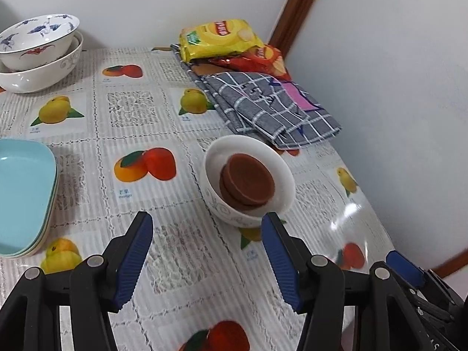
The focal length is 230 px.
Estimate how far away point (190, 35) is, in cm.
45.6
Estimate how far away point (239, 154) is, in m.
0.29
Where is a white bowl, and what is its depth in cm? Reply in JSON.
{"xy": [224, 147], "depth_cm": 29.4}
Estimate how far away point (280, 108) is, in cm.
43.7
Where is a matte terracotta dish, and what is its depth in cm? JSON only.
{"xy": [248, 181], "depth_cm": 27.0}
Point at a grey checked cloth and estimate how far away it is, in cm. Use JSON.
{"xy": [275, 100], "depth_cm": 44.6}
